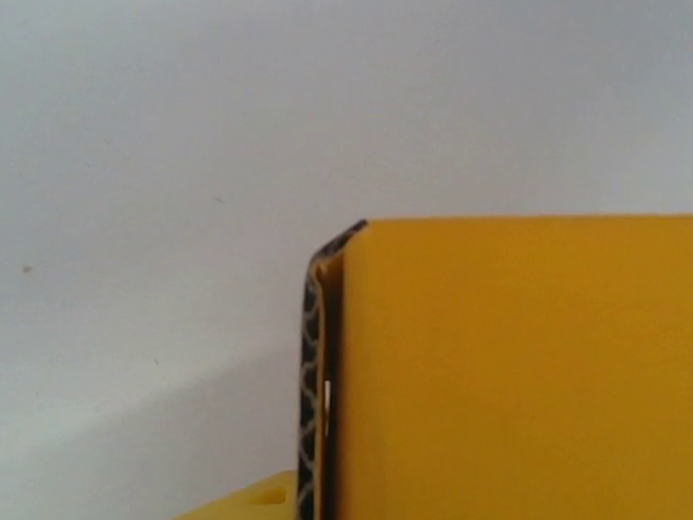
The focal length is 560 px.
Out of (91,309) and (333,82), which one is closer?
(91,309)

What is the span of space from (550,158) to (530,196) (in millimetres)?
18

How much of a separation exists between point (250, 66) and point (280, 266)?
0.271ft

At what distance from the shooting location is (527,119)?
0.793ft

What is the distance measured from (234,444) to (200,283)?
2.48 inches

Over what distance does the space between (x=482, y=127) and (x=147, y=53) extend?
14.0 centimetres

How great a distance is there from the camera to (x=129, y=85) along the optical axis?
0.224 metres

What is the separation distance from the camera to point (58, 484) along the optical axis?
198mm

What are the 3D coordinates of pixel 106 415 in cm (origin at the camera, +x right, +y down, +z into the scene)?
(-9.1, 5.9, 20.4)

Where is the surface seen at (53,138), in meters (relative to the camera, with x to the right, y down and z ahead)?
(-0.116, -0.048, 0.217)

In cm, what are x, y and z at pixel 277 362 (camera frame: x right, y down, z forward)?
(-2.7, 4.0, 21.4)

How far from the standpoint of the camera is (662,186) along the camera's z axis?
245 mm

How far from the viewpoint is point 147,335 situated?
210 millimetres

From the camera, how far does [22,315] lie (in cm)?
20.6

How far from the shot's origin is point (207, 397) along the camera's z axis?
0.209m

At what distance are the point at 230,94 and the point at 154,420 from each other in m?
0.132

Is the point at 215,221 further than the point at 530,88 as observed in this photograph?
No

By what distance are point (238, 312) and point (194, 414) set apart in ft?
0.139

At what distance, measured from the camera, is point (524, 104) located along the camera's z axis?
24.3cm

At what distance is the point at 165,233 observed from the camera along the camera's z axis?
0.711 ft

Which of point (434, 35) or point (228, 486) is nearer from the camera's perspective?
point (228, 486)
